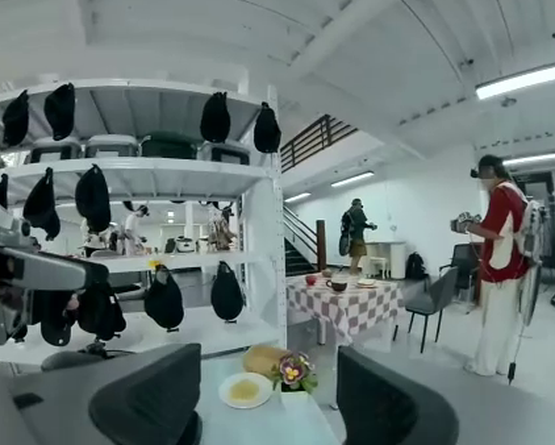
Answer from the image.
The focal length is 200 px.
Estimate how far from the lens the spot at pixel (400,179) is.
Maybe 383.4 centimeters.

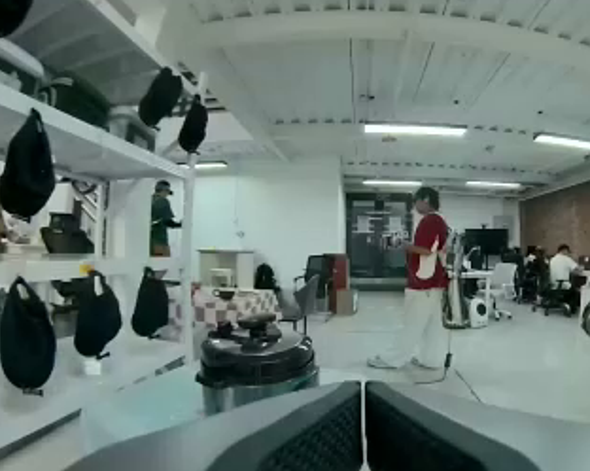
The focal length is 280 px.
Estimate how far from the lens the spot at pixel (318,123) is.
Maybe 408.6 centimeters.

